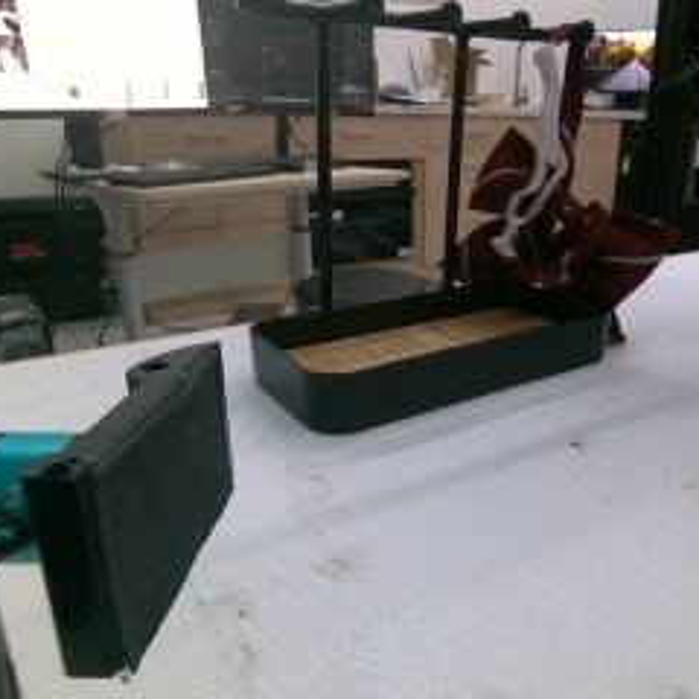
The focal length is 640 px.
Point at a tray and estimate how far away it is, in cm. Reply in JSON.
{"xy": [406, 368], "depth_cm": 29.6}
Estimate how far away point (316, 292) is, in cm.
140.0
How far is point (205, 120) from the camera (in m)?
2.386
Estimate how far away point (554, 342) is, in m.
0.349
